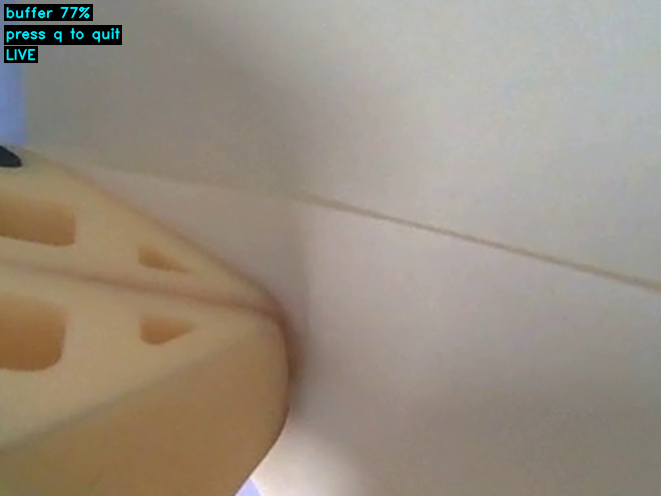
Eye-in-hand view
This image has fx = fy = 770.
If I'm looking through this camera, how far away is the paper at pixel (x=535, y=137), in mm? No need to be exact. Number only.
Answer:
63
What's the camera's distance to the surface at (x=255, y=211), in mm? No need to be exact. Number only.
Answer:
84
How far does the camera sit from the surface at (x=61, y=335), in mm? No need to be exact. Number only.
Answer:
68
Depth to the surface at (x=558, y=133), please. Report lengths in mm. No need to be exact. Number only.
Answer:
62
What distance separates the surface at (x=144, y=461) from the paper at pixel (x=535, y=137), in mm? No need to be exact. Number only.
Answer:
43
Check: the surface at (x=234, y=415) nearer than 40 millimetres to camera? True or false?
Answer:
False
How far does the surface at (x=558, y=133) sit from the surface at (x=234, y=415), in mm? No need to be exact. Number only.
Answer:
40
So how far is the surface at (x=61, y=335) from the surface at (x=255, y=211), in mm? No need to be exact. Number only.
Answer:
25
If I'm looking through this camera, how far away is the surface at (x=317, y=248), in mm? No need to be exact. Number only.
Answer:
79
